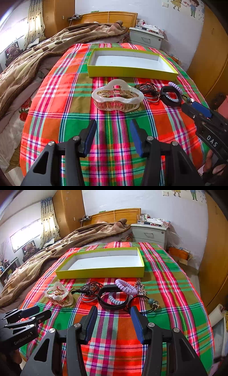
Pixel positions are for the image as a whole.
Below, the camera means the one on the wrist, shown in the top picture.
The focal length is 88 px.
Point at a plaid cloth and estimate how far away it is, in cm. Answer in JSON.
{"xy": [57, 103], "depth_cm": 16.4}
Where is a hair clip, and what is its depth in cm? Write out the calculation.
Pixel: (117, 96)
Edges: (91, 93), (144, 97)
Size in pixels = √((144 − 91)² + (97 − 93)²) = 53 px
Real size ≈ 9.2 cm
Distance = focal length × real size / size in pixels = 88 × 9.2 / 53 = 15.3 cm
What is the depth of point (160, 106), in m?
0.174
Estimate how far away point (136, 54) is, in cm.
31.8
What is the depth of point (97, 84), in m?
0.208
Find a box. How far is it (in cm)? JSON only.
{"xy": [132, 72], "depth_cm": 21.9}
